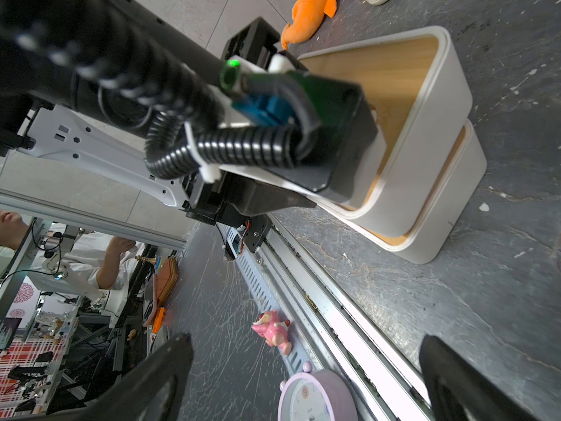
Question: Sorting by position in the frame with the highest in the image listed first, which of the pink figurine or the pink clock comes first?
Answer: the pink figurine

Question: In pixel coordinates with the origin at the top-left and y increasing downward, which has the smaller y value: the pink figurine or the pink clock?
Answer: the pink figurine

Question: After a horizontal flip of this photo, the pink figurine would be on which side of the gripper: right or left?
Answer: right

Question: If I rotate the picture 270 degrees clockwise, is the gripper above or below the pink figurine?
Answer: above

